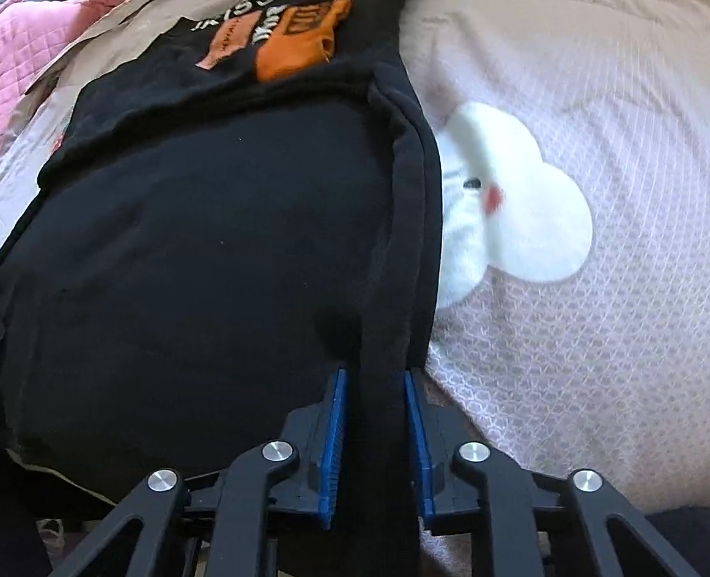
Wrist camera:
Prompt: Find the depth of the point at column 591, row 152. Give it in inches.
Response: 5.2 in.

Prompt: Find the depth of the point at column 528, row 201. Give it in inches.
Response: 5.2 in.

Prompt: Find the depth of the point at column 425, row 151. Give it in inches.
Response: 5.6 in.

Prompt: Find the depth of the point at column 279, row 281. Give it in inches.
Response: 5.9 in.

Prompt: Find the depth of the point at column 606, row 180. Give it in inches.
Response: 5.0 in.

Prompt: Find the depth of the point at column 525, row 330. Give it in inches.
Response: 4.7 in.

